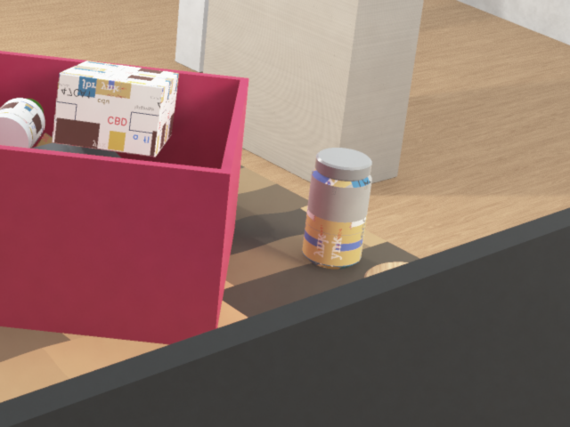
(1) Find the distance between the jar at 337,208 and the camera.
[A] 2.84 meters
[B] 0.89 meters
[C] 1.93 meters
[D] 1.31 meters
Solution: D
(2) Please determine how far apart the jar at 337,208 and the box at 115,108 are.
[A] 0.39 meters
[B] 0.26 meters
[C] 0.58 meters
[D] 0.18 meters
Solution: B
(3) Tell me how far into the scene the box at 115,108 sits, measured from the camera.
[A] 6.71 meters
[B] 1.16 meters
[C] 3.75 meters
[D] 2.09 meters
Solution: B
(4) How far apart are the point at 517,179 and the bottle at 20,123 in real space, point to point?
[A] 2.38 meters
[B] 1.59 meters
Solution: A
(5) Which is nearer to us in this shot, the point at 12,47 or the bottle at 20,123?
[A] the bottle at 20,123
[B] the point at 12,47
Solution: A
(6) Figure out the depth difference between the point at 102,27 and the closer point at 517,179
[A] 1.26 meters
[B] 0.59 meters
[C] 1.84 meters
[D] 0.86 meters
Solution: D
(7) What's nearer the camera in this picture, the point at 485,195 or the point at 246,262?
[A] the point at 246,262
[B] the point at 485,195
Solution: A
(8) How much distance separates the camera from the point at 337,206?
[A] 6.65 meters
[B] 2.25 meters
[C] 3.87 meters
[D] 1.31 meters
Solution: D
